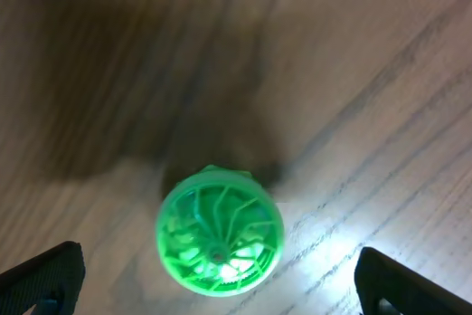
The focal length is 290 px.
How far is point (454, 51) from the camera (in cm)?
12.1
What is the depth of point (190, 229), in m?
0.114
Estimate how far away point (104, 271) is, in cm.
14.6
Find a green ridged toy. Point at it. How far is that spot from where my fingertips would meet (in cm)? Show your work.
Where the fingertips would meet: at (214, 269), depth: about 9.5 cm
Green ridged toy: at (219, 226), depth: about 11.3 cm
Forward = object depth - fingertip depth = 11.3 - 9.5 = 1.8 cm
Right of the fingertips: about 0.2 cm
Down from the fingertips: about -1.0 cm
Total distance = sqrt(forward^2 + right^2 + down^2) = sqrt(1.8^2 + 0.2^2 + (-1.0)^2) = 2.1 cm
